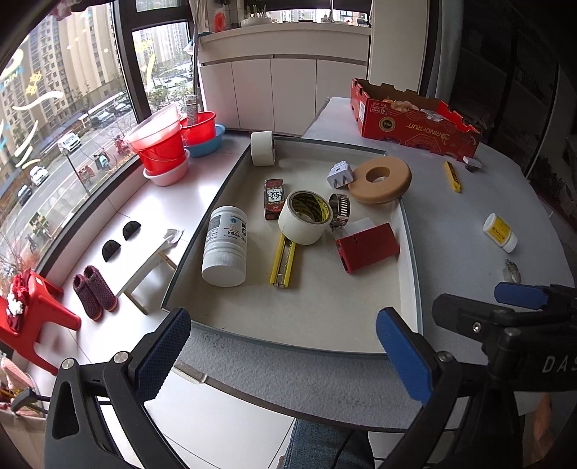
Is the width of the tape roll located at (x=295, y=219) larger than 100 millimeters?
no
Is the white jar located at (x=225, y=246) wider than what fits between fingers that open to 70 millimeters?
no
